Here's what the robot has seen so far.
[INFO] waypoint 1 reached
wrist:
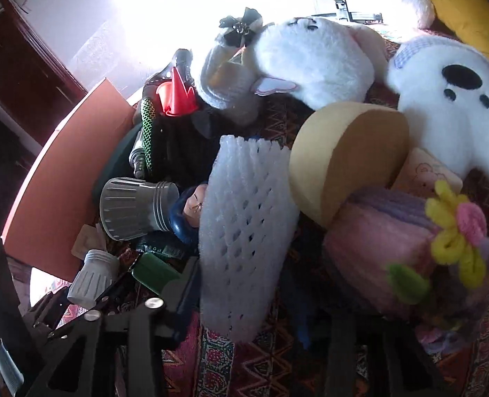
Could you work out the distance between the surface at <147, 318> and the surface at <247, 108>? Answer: 7.3 inches
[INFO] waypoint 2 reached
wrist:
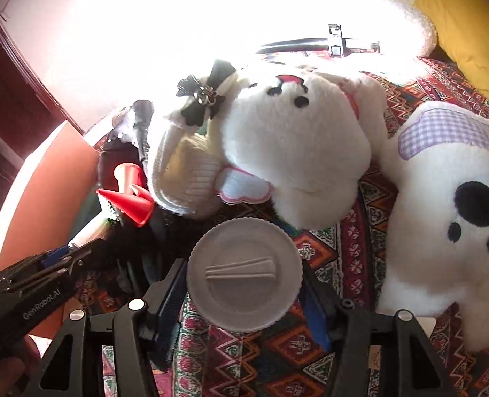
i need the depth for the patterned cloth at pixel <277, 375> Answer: 4.6 inches
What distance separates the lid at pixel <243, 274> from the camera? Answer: 4.0 inches
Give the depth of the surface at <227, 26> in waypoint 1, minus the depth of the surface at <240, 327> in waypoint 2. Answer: 2.8 inches
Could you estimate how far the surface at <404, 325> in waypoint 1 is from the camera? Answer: 2.1 inches
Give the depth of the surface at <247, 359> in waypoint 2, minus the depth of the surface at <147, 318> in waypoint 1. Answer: 2.6 inches
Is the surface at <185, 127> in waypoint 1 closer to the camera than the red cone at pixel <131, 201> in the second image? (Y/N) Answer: N
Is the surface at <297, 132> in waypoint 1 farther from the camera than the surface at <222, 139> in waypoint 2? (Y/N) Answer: Y
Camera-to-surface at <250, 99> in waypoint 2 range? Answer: 5.6 inches
